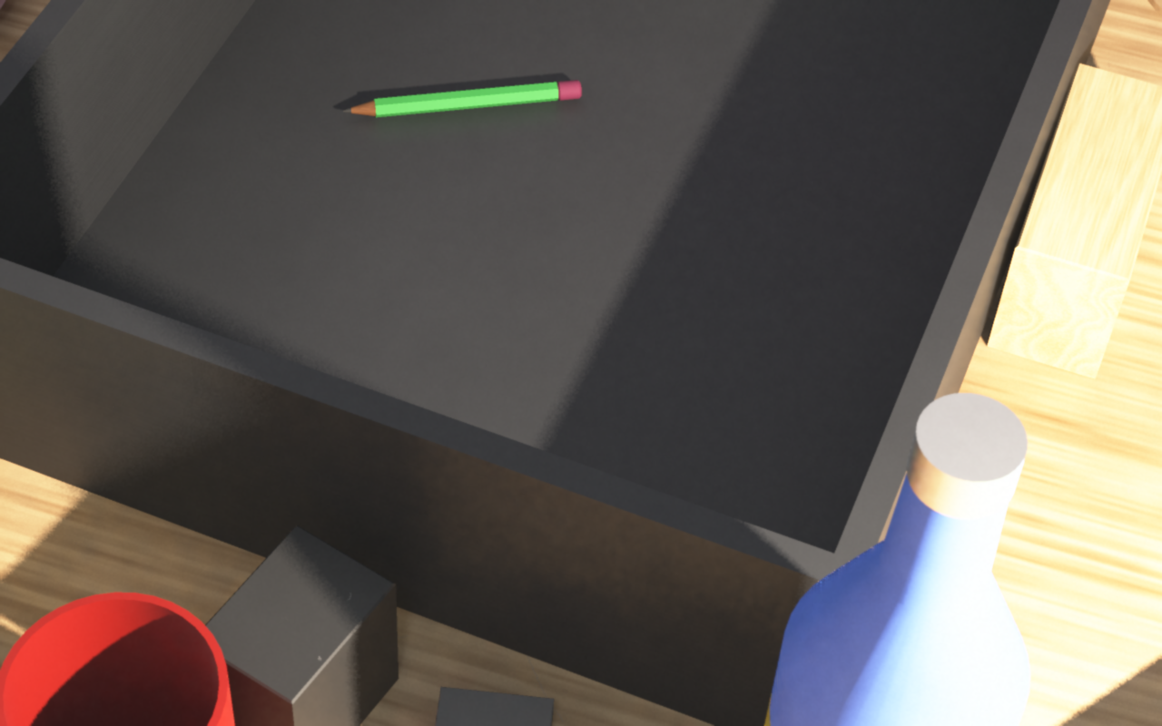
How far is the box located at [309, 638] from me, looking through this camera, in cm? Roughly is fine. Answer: It's about 85 cm away.
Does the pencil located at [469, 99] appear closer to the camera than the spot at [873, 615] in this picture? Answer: no
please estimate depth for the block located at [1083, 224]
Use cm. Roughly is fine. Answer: Around 100 cm.
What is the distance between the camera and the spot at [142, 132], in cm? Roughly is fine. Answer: About 108 cm.
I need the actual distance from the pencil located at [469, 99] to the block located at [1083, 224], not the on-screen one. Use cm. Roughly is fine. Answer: Around 29 cm.
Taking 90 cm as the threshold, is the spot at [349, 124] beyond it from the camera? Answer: yes
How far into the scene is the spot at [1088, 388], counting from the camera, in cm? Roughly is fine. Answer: Somewhere near 103 cm.
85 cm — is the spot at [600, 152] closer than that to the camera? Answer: no
